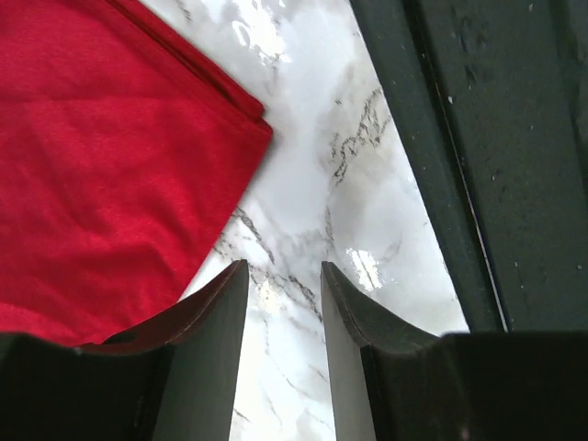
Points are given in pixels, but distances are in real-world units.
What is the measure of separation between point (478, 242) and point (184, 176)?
0.136 metres

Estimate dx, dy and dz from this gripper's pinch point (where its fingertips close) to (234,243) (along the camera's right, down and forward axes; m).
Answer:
(-0.025, -0.010, 0.031)

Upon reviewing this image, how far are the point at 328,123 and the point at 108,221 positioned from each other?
0.125 m

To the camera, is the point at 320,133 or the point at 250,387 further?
the point at 250,387

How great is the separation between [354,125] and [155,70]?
0.291 ft

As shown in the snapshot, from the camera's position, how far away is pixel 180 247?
0.607 ft

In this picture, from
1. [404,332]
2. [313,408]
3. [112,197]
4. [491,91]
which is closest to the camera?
[404,332]

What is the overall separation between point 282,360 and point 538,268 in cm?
13.5

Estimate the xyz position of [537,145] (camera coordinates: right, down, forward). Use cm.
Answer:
(9.3, -3.0, 13.7)

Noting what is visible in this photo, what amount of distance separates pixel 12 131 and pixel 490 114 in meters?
0.222

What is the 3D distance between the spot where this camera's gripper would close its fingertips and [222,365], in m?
0.055

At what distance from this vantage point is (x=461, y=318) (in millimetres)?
171

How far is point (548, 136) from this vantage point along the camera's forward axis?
13.5 cm

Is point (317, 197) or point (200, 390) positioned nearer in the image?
point (200, 390)

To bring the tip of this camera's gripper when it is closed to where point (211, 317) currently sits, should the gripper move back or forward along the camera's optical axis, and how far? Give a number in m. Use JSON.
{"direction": "back", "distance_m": 0.061}

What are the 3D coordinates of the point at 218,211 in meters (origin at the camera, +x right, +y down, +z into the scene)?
(-0.038, -0.006, 0.174)

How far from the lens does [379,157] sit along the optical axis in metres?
0.152

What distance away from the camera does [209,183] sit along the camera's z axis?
169 mm

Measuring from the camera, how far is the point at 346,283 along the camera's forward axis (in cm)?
11.6

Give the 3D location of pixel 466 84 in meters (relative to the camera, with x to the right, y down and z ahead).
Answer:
(0.065, -0.053, 0.136)

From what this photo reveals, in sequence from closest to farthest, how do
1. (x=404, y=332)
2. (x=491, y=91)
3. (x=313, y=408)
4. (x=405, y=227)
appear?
(x=404, y=332) → (x=491, y=91) → (x=405, y=227) → (x=313, y=408)

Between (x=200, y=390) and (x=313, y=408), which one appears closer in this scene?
(x=200, y=390)

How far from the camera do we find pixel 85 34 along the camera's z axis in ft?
0.508

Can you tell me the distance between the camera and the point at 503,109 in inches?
5.34

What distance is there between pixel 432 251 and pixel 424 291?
21 millimetres

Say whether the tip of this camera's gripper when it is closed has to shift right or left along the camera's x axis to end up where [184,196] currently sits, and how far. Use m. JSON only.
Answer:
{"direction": "left", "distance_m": 0.048}

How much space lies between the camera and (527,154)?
139 millimetres
